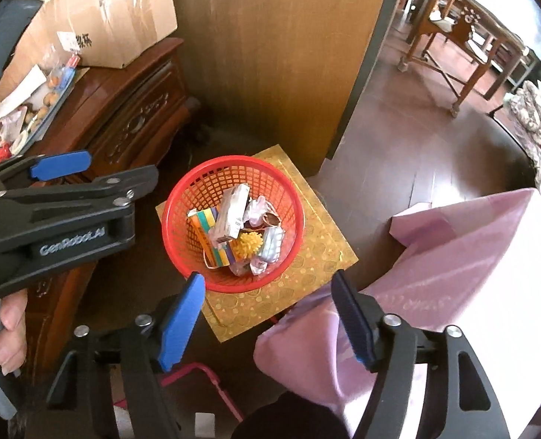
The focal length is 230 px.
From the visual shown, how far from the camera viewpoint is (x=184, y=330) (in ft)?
0.27

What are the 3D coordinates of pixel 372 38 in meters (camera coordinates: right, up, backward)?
(0.175, 0.308, -0.270)

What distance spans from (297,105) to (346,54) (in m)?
0.20

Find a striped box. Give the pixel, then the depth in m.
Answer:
(208, 231), 0.389 m

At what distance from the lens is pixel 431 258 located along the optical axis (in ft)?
1.28

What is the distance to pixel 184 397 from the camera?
0.51m

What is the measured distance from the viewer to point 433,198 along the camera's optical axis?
0.74 m

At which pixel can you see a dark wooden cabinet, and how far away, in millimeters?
[127,120], 391 millimeters

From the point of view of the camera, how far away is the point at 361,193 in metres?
0.74

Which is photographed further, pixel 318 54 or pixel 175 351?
pixel 318 54

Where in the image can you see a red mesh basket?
(179, 216)

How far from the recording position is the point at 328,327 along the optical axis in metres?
0.26

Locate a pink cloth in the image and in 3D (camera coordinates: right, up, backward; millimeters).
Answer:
(453, 268), at (262, -71, -243)

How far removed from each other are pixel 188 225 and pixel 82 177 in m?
0.26

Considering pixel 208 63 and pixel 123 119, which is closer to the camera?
pixel 123 119

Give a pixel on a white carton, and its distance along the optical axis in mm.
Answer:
[232,210], 368 mm

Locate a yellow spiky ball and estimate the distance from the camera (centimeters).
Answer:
(251, 243), 37.0 centimeters

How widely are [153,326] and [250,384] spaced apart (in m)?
0.65

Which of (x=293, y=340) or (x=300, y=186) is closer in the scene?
(x=293, y=340)

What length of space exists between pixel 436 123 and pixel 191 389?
153.6 centimetres

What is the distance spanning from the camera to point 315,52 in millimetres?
354

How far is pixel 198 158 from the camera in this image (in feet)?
2.48

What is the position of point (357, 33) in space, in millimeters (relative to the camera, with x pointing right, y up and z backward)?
(150, 318, -274)
